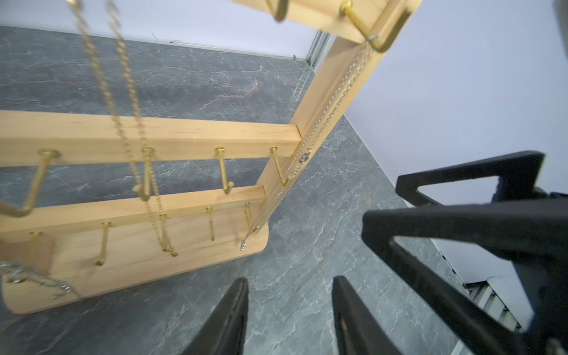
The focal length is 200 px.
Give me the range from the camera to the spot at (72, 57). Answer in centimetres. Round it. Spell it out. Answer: thirty-three centimetres
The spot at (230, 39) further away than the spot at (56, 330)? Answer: yes
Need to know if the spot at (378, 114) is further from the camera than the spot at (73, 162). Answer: yes
